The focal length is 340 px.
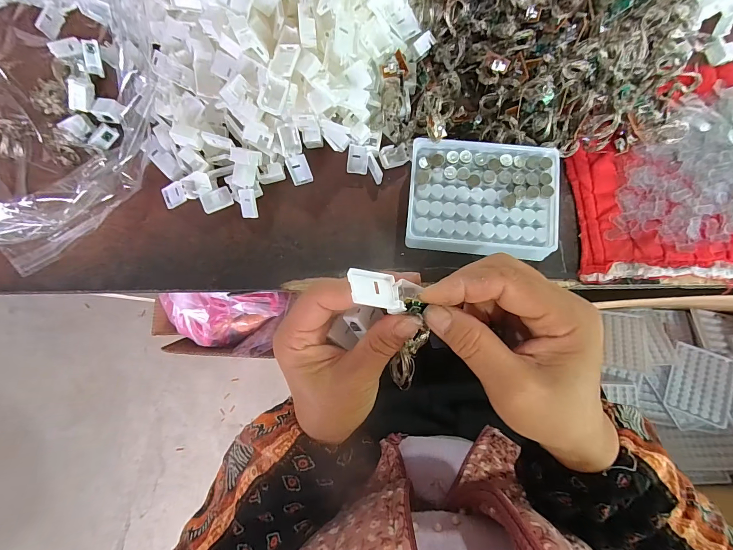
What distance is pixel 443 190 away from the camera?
0.995ft

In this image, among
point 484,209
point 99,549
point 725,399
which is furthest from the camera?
point 99,549

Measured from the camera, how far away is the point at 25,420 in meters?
1.051

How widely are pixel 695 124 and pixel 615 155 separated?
8.0cm

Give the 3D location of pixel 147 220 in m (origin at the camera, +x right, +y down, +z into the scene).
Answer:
(-0.214, -0.053, 0.339)

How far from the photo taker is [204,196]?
1.075 feet

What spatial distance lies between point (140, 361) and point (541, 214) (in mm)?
1150

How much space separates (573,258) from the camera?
12.61 inches

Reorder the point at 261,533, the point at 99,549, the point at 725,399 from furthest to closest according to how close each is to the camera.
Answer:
the point at 99,549 → the point at 725,399 → the point at 261,533

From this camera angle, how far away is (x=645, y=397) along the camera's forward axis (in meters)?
0.634

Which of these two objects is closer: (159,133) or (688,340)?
(159,133)

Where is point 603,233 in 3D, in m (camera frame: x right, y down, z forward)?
(0.224, -0.039, 0.316)

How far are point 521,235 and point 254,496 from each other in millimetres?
291

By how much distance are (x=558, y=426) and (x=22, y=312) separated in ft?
4.985

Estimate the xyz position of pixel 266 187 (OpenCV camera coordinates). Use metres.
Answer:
(-0.099, -0.086, 0.341)

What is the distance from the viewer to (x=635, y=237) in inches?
12.46

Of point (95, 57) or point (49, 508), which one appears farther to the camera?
point (49, 508)

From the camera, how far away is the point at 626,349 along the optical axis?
666 mm

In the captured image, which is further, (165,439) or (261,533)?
(165,439)

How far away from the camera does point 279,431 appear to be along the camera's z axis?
0.231 m

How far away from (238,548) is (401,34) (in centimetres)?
43.5

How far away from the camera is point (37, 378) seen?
106.0cm

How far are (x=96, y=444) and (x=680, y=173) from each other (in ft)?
4.722
